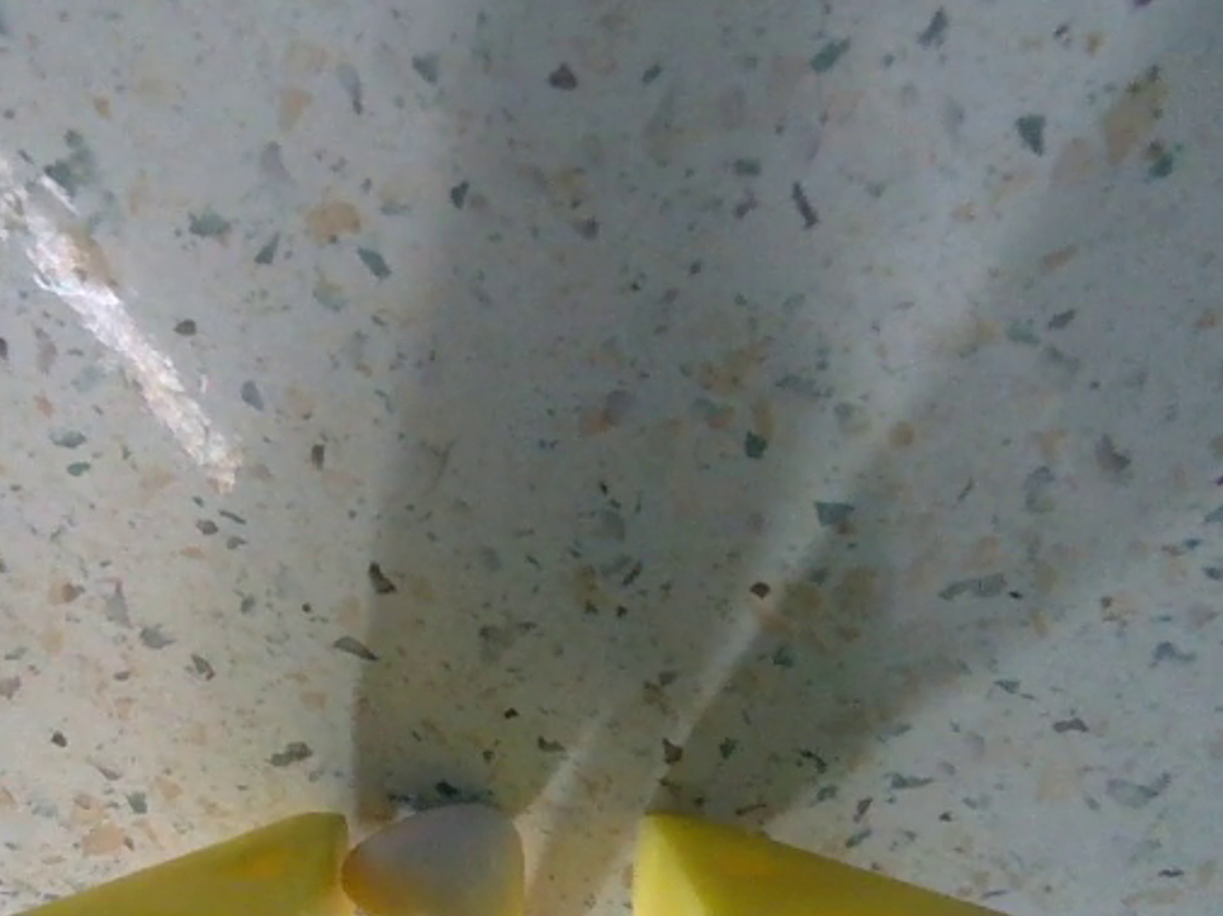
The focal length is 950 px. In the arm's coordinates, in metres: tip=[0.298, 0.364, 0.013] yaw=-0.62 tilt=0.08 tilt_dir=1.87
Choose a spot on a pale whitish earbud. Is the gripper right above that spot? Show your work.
Pale whitish earbud: pixel (441, 878)
Where the gripper would land: (493, 856)
Error right in the picture ≈ -0.004 m
Error up in the picture ≈ 0.007 m, ignoring height (the point only appears below the landing spot because of the viewpoint)
Picture right, in the arm's axes = (cos(yaw), sin(yaw)) = (cos(-0.62), sin(-0.62)) = (0.814, -0.581)
Picture up, in the arm's axes = (-sin(yaw), cos(yaw)) = (0.581, 0.814)
Move = error right × picture right + error up × picture up = -0.004 × (0.814, -0.581) + 0.007 × (0.581, 0.814) = (0.001, 0.008) m
New position = tip + move = (0.298, 0.364) + (0.001, 0.008) = (0.299, 0.372) m
Distance to move = √(0.001² + 0.008²) = 0.008 m
Lined up (within 0.02 m)? 0.008 < 0.02, so yes
